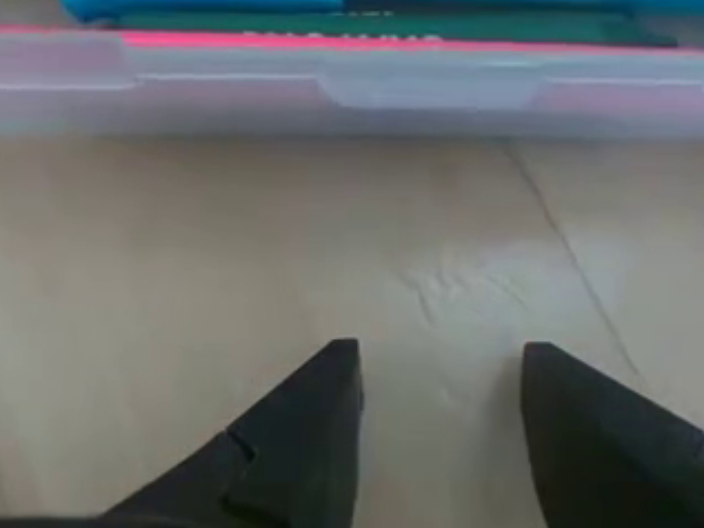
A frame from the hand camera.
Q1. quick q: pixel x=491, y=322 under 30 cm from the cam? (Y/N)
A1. Y.

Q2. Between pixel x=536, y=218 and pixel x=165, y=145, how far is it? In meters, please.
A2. 0.063 m.

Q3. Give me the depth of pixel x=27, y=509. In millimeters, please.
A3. 108 mm.

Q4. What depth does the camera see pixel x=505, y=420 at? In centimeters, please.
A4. 11.1 cm.

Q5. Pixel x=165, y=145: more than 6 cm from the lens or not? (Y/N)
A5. Y.

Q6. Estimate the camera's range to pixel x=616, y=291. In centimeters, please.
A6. 11.6 cm.

